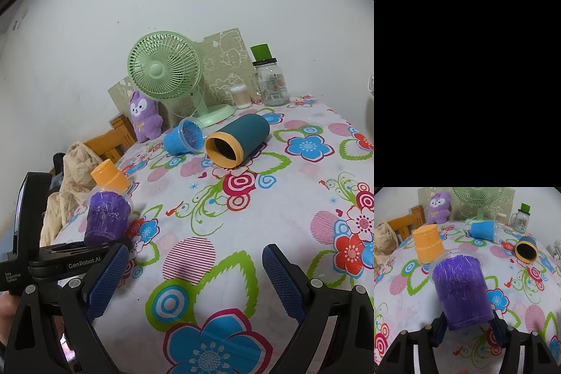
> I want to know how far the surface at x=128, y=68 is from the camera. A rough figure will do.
418 mm
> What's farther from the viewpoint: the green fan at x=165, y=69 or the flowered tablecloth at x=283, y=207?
The green fan
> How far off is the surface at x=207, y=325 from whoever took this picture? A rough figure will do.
108 mm
